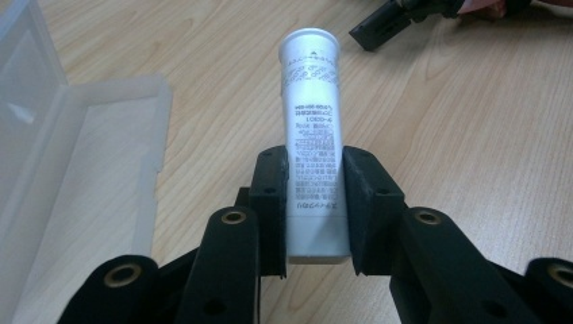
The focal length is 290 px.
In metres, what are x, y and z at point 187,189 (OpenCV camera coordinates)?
(-0.062, 0.017, 0.184)

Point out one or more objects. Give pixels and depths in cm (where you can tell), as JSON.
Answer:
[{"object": "clear plastic case", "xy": [81, 168]}, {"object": "white tube", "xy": [311, 127], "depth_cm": 10.5}, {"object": "wooden table", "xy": [473, 127], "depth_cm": 19.3}]

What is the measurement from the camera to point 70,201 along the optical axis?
185 mm

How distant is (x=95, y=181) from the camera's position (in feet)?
0.63

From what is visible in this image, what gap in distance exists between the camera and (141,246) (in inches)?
6.52

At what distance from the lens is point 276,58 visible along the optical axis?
0.798 ft

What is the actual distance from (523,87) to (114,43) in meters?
0.34

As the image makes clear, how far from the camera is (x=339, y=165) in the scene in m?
0.10

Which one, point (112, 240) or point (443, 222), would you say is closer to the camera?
point (443, 222)

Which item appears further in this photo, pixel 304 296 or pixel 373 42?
pixel 373 42

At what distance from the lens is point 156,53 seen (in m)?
0.26

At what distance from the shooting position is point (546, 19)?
243mm

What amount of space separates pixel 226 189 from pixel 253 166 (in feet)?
0.07

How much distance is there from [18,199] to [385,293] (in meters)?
0.21

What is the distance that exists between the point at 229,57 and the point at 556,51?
25.6 centimetres

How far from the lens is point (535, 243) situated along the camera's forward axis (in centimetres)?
15.2

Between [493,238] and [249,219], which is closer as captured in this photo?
[249,219]

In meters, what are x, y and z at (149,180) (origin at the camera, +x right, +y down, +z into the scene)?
(-0.089, 0.012, 0.189)
